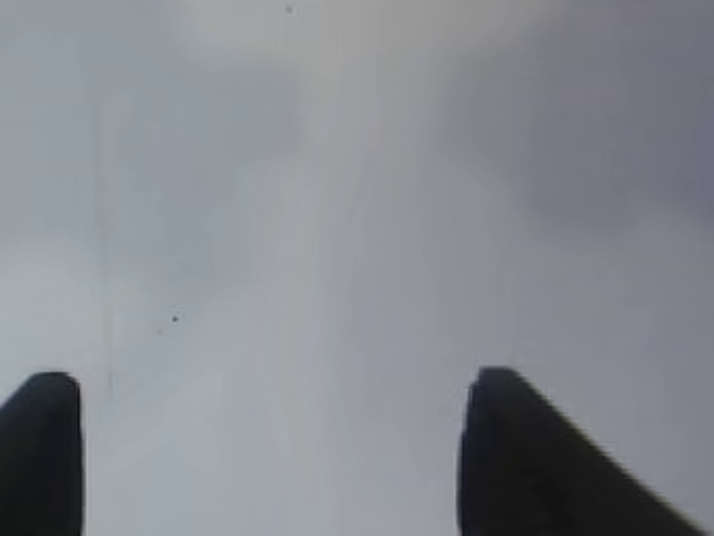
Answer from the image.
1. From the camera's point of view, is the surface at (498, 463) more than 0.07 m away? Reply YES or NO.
YES
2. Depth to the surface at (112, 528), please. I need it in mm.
It's about 257 mm away.
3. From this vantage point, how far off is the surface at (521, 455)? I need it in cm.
10.1 cm or so.
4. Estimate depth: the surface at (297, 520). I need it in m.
About 0.260 m.
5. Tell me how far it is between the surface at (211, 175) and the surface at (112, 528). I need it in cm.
~9.0 cm
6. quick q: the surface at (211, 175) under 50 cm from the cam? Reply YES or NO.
YES
